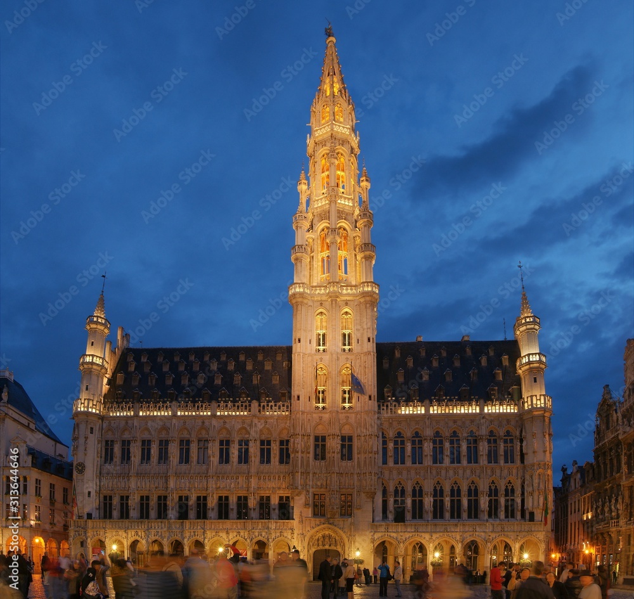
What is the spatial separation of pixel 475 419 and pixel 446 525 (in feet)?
31.8

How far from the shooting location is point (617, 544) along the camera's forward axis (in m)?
68.4

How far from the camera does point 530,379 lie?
235 ft

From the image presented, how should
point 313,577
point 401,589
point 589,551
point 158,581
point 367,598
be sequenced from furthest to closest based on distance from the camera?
point 589,551, point 313,577, point 401,589, point 367,598, point 158,581

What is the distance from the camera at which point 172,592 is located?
15.6 meters

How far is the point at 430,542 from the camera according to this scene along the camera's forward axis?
67562mm

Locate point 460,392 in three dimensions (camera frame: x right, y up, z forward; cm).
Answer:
(1303, -840, 7325)

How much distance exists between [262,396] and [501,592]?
44190 mm

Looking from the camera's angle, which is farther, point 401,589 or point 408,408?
point 408,408

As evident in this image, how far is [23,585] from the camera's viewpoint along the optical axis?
2355cm

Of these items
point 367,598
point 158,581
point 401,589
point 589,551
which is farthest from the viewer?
point 589,551

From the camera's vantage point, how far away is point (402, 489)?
7088 centimetres

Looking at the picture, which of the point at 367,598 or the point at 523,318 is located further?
the point at 523,318

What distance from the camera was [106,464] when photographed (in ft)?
240

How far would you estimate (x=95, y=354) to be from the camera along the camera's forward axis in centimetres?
7556

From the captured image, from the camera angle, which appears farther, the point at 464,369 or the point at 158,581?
the point at 464,369

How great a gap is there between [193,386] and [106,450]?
32.3ft

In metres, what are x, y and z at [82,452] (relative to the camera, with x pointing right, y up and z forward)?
(-21.08, -13.75, 72.62)

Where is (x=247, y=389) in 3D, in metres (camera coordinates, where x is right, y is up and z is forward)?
(-6.55, -8.49, 76.12)

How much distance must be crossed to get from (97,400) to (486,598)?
42287 mm

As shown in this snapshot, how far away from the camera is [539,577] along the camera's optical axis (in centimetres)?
1534

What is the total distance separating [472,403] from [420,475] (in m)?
7.91

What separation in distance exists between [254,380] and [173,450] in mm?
9864
